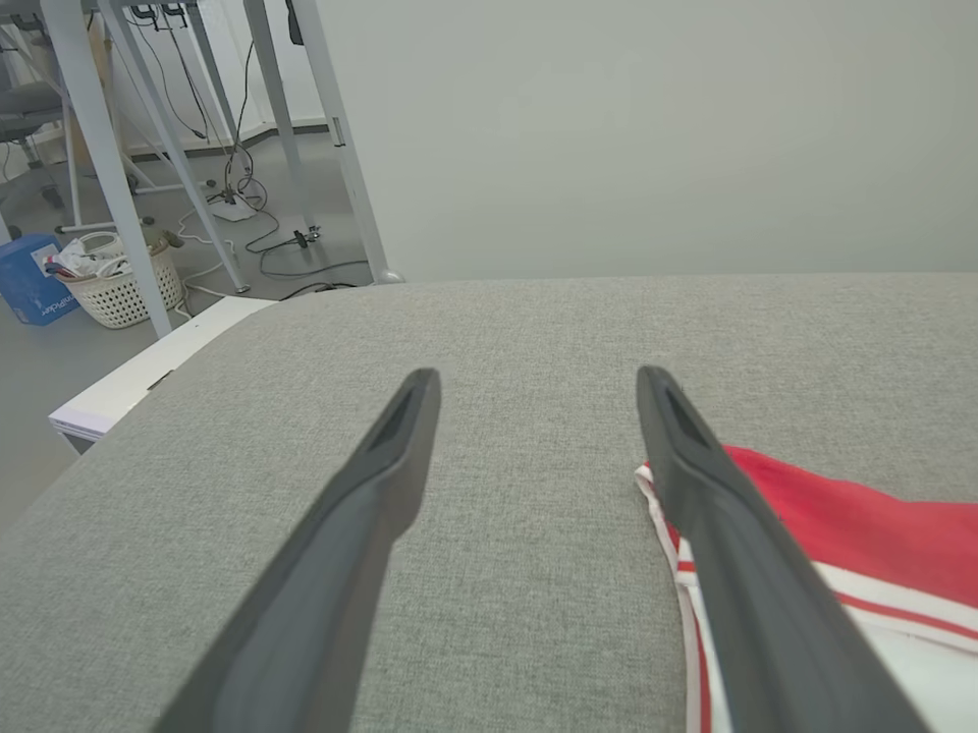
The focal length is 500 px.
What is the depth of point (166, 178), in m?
2.358
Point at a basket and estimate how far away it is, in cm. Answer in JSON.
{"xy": [108, 296], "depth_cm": 118.5}
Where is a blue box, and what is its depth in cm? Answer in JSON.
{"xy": [36, 293], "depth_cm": 127.4}
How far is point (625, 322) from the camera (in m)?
0.342
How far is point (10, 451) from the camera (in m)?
0.924
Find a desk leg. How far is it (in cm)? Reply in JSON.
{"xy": [104, 154], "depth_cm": 84.3}
